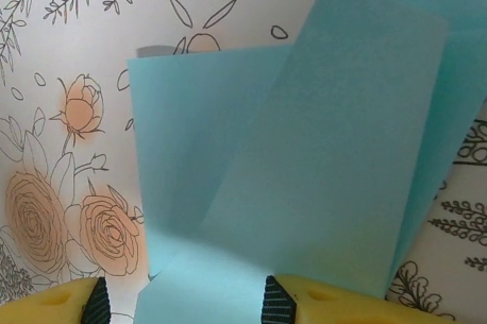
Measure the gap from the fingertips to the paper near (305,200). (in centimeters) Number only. 3.4
